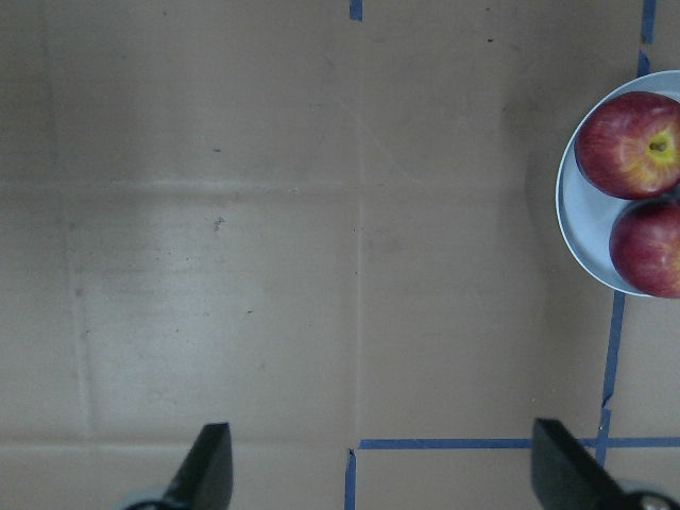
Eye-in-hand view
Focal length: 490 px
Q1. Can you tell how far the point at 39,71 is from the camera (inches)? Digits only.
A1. 15

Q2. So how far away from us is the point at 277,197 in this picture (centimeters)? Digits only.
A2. 41

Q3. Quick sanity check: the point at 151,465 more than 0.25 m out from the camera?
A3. yep

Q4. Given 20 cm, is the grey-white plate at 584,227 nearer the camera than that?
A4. nope

